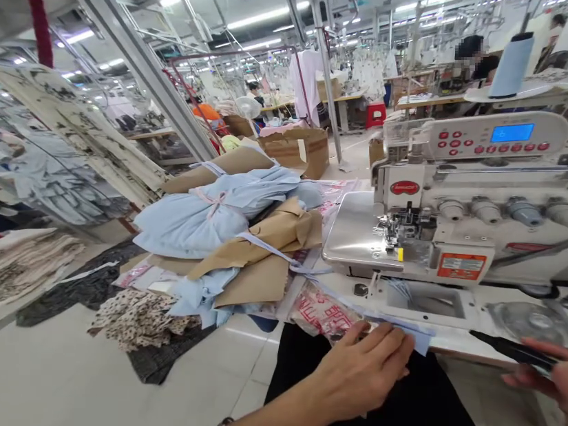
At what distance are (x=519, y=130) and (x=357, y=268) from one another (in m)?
0.329

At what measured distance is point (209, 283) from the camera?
36.6 cm

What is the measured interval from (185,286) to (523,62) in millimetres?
744

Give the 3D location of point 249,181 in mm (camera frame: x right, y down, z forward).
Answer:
(-82, -105, 553)

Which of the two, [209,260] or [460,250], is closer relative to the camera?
[460,250]

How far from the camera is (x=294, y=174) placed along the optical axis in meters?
0.648

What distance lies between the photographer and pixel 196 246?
1.578 ft

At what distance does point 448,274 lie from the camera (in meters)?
0.292

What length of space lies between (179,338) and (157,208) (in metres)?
1.130

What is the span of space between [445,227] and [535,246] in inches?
4.82

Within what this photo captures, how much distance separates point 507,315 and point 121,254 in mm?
2615

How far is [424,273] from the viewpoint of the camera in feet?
1.035

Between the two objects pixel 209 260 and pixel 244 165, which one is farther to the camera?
pixel 244 165

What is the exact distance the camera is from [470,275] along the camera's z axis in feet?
0.910

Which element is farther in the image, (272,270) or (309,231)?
(309,231)

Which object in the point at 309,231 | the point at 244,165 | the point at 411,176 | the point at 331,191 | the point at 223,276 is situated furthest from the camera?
the point at 244,165

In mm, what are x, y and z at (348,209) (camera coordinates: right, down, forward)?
(122, -8, 390)

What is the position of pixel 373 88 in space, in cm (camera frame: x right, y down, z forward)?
(147.2, -272.3, 327.7)

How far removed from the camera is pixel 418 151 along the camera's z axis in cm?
24.1

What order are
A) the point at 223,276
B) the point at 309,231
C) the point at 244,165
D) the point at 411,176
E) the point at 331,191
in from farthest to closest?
the point at 244,165 > the point at 331,191 > the point at 309,231 > the point at 223,276 > the point at 411,176

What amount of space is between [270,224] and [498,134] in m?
0.396

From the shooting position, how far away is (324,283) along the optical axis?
0.389 meters

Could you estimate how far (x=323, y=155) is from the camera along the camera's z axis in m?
2.154
